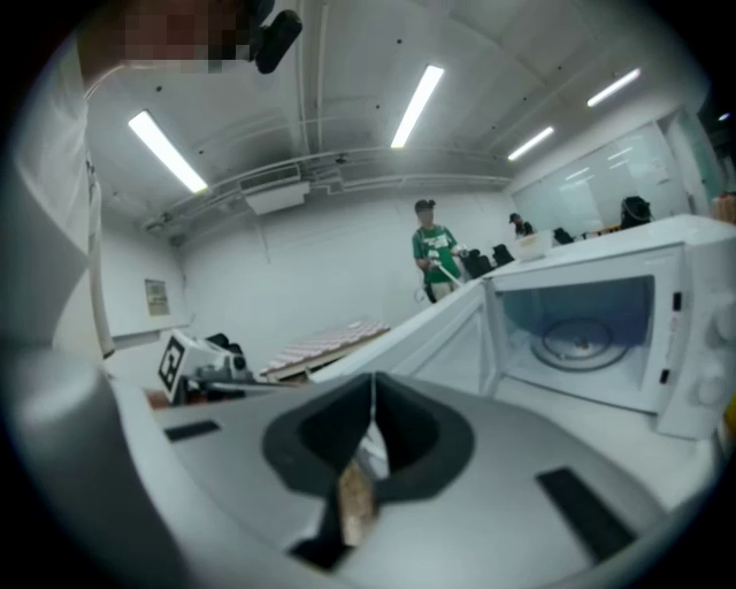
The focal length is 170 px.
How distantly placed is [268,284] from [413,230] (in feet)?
9.48

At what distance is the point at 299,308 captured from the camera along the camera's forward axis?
9.003 feet

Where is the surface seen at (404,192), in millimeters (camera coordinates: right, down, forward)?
(684, -2075, 3424)

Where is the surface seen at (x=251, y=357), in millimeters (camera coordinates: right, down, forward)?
(-2052, 1159, 2470)

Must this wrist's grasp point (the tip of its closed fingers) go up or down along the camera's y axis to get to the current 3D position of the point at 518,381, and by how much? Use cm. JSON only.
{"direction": "down", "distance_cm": 16.0}

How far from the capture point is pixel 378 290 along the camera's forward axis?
305.5cm

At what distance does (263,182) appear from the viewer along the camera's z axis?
2.00 meters

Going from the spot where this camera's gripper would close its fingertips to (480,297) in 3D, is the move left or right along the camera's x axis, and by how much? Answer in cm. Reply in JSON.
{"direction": "right", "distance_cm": 22.0}

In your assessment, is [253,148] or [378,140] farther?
[378,140]

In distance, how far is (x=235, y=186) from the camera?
84.61 inches

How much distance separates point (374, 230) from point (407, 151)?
1.95 meters

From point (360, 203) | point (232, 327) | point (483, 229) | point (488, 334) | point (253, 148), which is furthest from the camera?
point (483, 229)

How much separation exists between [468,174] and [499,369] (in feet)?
14.80

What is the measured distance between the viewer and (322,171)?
2.49m

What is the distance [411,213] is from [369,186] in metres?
1.05

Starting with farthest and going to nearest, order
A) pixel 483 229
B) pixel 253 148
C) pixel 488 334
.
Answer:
pixel 483 229
pixel 253 148
pixel 488 334

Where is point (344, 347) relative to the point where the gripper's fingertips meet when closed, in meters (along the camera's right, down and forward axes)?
(-0.192, 0.367, 1.077)

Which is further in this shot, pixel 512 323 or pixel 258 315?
pixel 258 315

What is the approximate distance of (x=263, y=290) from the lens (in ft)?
8.67

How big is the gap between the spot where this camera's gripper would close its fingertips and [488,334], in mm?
331

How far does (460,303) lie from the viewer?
29.5 centimetres

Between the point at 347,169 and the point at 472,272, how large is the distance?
10.105ft

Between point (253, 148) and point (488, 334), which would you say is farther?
point (253, 148)

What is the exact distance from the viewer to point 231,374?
0.539 feet

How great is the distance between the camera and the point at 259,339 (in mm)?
2538

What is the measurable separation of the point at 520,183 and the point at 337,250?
5.42 metres

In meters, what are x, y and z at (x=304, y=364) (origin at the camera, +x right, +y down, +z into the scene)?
(-0.476, 0.525, 1.105)
